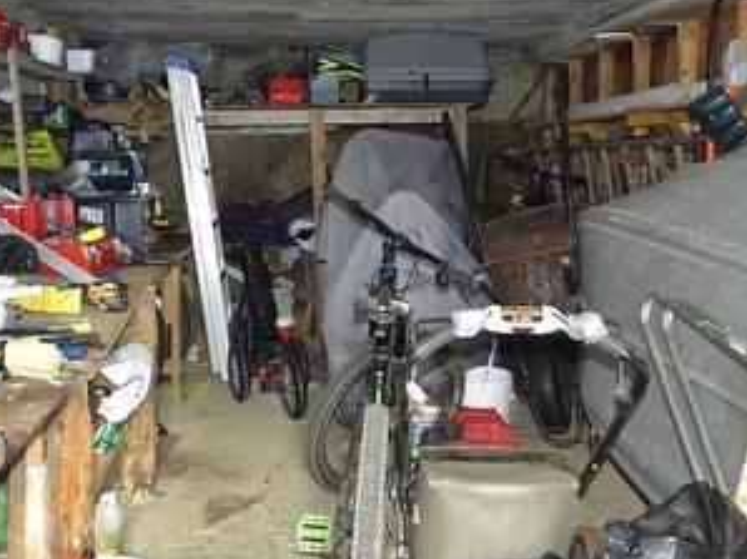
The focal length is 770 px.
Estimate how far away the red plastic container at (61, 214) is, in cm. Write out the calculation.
Endpoints: (58, 192), (58, 235)
Real size ≈ 19.0 cm
Size in the image = 235 - 192 = 43 px
Distance from the camera = focal length * real size / size in the image = 770 * 19.0 / 43 = 340.2 cm
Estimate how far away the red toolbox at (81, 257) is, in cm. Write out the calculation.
Endpoints: (41, 265), (119, 267)
Real size ≈ 31.3 cm
Size in the image = sqrt((119 - 41)^2 + (267 - 265)^2) = 78 px
Distance from the camera = focal length * real size / size in the image = 770 * 31.3 / 78 = 309.0 cm
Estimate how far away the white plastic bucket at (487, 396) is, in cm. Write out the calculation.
Endpoints: (507, 369), (507, 423)
Real size ≈ 21.0 cm
Size in the image = 423 - 369 = 54 px
Distance from the camera = focal length * real size / size in the image = 770 * 21.0 / 54 = 299.4 cm
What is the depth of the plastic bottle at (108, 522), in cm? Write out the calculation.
Endpoints: (108, 490), (108, 554)
Real size ≈ 19.4 cm
Size in the image = 554 - 490 = 64 px
Distance from the camera = focal length * real size / size in the image = 770 * 19.4 / 64 = 233.4 cm
